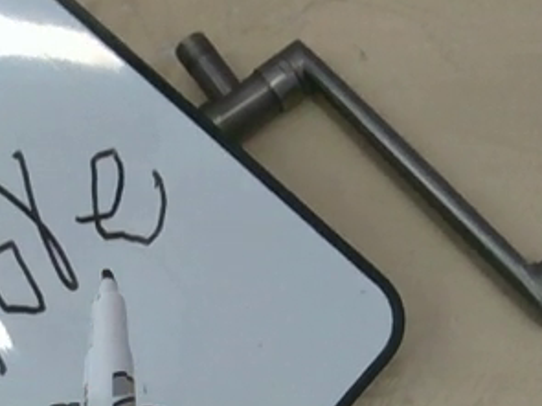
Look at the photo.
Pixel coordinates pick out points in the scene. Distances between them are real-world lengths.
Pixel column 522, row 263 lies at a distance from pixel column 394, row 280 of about 2.4 inches.
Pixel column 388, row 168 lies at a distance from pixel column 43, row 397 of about 8.4 inches.
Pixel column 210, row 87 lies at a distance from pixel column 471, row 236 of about 6.2 inches.
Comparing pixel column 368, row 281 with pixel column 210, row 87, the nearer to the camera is pixel column 368, row 281.
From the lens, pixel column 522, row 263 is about 14.8 inches away.
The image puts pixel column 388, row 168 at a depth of 17.0 inches.
